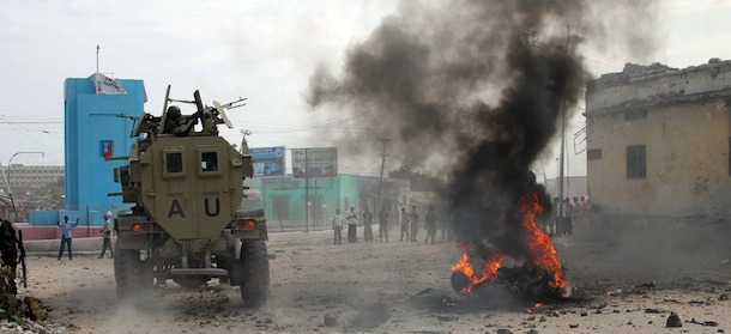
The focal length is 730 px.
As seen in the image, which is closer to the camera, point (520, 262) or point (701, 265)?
point (520, 262)

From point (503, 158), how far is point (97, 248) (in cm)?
1720

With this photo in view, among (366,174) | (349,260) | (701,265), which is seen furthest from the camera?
(366,174)

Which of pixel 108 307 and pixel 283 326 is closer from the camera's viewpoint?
pixel 283 326

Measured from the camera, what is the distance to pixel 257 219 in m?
10.7

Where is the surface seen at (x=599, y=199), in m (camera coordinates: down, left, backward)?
(0.97, -7.00, -21.83)

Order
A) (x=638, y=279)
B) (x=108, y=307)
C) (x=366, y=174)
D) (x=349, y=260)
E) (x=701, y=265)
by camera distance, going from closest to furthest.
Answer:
(x=108, y=307), (x=638, y=279), (x=701, y=265), (x=349, y=260), (x=366, y=174)

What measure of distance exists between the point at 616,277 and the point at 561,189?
12471 millimetres

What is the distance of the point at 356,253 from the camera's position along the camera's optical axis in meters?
22.6

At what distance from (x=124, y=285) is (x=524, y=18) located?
7.78 metres

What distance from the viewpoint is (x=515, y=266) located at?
35.8ft

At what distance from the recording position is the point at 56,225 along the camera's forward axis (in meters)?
27.5

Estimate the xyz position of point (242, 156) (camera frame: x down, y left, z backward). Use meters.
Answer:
(-0.16, 1.78, -10.59)

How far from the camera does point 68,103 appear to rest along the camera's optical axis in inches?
1193

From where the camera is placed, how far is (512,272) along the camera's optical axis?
1064 centimetres

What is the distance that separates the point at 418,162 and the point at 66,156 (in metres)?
21.2

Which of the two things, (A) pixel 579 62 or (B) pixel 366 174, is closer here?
(A) pixel 579 62

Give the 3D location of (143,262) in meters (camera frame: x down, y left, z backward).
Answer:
(1.40, 3.24, -10.65)

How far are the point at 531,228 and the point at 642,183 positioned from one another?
34.1 feet

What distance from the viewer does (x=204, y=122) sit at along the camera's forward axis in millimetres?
11406

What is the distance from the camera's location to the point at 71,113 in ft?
99.7

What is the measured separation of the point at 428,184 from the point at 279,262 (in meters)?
5.28

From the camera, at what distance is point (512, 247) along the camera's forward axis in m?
11.1
